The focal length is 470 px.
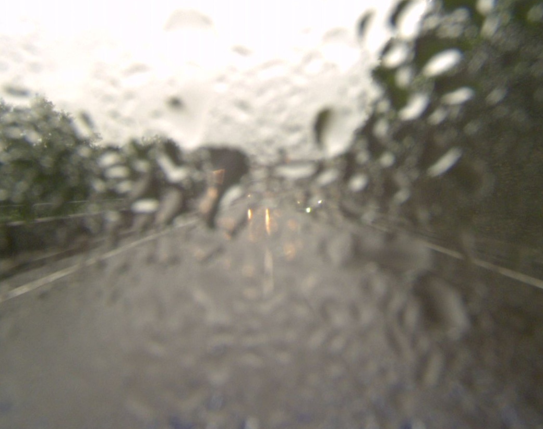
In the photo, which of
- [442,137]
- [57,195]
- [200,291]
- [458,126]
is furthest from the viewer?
[57,195]

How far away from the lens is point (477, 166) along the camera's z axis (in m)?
14.3

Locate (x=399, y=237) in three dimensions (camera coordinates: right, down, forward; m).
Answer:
(3.90, 0.70, 15.28)

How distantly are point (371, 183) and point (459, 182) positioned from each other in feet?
45.8

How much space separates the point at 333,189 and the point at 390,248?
37219 millimetres

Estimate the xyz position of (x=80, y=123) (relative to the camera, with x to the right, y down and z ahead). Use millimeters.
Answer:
(-16013, -7516, 37973)

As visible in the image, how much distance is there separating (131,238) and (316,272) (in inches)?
345

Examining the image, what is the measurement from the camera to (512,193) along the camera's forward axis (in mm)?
11852

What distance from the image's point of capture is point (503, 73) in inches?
563

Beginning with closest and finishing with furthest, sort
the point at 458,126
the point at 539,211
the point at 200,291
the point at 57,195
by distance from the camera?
1. the point at 200,291
2. the point at 539,211
3. the point at 458,126
4. the point at 57,195

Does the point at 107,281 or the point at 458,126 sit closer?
the point at 107,281

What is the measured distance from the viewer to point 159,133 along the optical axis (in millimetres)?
68492

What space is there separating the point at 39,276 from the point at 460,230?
11087mm

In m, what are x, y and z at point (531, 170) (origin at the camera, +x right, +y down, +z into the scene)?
(5.81, -1.02, 11.23)

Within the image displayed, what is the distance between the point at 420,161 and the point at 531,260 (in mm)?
11114

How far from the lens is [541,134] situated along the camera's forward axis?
11.2m

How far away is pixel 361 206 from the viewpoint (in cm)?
3017

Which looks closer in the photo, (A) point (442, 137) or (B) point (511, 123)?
(B) point (511, 123)

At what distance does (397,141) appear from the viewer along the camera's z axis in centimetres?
2514

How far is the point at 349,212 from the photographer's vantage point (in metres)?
29.1

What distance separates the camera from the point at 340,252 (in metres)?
11.8

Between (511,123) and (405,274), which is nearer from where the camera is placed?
(405,274)

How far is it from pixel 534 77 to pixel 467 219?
406cm
